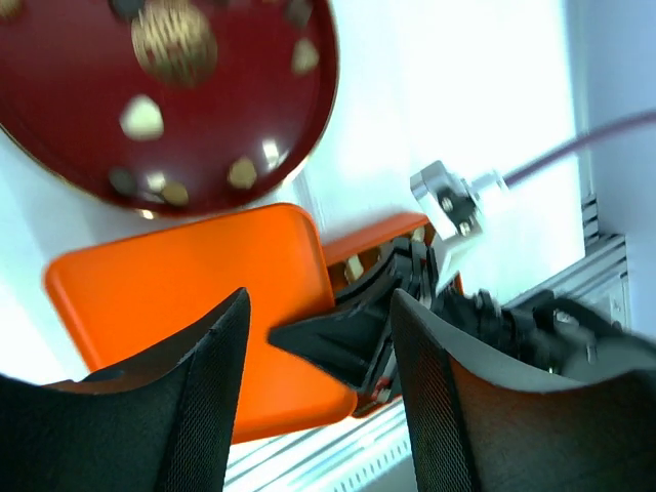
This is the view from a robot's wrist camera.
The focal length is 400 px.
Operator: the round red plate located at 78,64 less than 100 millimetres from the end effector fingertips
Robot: Nope.
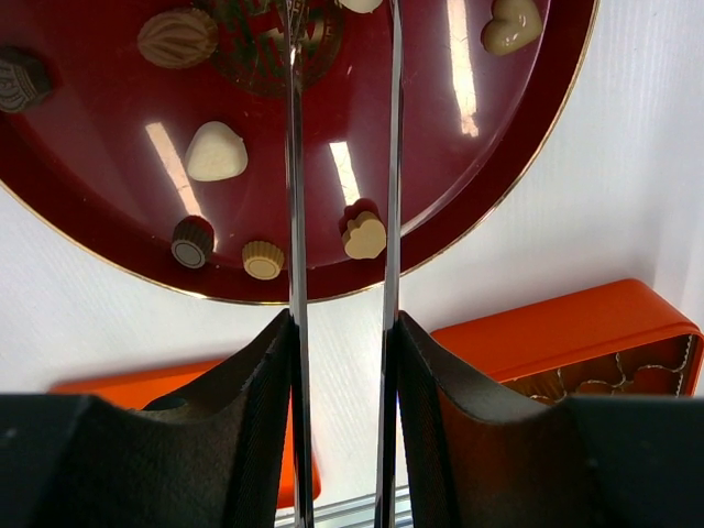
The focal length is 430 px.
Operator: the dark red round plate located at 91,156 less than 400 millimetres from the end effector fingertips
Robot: Yep.
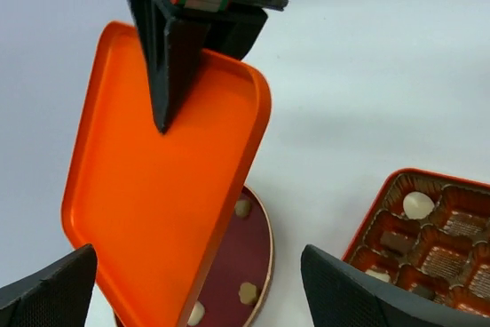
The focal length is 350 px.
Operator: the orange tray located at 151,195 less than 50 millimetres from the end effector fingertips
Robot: Nope.
